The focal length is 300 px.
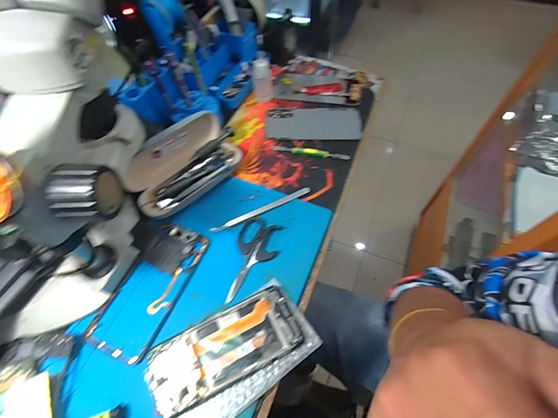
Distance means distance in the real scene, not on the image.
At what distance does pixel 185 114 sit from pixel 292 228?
24.6 centimetres

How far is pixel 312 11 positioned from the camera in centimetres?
155.7

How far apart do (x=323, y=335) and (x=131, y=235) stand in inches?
13.45

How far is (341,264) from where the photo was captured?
3.674ft

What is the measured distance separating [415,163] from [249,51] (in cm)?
121.4

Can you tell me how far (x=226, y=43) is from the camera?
0.541m

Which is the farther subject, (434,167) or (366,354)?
(434,167)

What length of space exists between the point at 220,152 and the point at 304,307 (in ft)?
0.846

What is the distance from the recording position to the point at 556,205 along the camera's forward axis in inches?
21.71

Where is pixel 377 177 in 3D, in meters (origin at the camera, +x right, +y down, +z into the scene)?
(0.532, -0.173, 1.629)

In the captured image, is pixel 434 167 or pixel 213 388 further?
pixel 434 167

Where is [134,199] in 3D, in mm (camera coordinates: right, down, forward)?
(-205, -13, 427)

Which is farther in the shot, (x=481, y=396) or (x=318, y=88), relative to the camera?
(x=318, y=88)

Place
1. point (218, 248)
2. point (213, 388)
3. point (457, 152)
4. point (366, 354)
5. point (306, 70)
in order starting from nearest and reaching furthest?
point (213, 388) → point (218, 248) → point (366, 354) → point (306, 70) → point (457, 152)

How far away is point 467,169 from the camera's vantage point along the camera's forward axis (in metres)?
0.840

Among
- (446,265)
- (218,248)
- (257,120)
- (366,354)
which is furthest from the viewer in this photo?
(446,265)

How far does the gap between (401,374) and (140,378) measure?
1.003 feet

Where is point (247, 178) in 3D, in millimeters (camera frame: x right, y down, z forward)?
(-49, -46, 458)

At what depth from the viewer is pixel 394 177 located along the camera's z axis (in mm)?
1607

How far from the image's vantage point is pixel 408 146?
144.1cm

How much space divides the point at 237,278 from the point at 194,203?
13.2 centimetres

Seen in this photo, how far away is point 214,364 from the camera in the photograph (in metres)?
0.317

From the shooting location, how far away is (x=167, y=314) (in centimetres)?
35.2
